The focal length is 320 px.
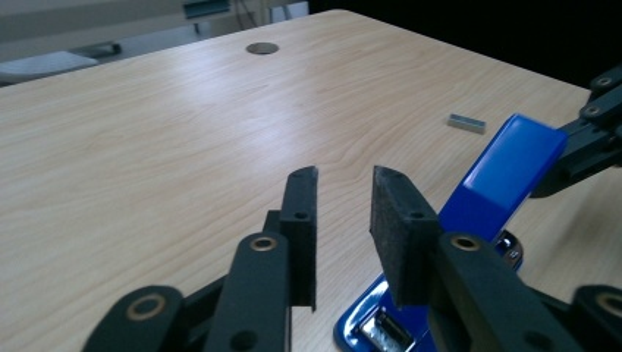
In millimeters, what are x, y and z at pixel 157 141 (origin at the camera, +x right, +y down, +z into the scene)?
(-146, -33, 301)

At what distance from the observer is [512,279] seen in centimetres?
5.8

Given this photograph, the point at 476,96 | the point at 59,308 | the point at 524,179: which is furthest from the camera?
the point at 476,96

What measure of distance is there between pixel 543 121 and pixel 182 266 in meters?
0.38

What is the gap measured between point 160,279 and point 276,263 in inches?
6.57

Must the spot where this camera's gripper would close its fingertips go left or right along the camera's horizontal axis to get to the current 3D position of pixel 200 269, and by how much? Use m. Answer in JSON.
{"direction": "left", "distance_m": 0.081}

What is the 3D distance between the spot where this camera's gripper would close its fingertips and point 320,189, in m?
0.15

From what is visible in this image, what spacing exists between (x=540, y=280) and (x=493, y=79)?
301 millimetres

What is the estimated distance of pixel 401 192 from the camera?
0.288 ft

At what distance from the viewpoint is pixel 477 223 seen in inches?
5.21

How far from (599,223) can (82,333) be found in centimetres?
35.3

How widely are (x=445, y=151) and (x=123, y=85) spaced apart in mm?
370

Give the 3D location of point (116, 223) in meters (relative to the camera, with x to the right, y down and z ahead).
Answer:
(-0.141, 0.034, 0.228)

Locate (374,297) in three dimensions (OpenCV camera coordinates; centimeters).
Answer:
(3.6, 6.8, 17.9)

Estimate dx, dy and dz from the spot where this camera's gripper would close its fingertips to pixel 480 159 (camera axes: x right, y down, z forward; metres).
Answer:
(0.065, -0.015, 0.027)

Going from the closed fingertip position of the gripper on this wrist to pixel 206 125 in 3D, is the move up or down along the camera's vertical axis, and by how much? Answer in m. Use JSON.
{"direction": "up", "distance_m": 0.059}

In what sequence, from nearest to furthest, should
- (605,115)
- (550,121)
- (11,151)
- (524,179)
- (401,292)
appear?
(401,292) < (524,179) < (605,115) < (11,151) < (550,121)

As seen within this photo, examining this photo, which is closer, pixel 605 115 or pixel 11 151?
pixel 605 115

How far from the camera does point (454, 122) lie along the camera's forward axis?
1.079ft

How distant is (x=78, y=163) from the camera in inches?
10.80

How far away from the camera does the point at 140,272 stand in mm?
201

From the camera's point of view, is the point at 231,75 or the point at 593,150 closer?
the point at 593,150

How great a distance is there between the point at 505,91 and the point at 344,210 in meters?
0.29

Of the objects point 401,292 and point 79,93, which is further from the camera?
point 79,93

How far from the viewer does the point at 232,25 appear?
1696 mm

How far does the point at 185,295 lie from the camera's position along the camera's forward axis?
0.624ft

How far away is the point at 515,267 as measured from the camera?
0.648 ft
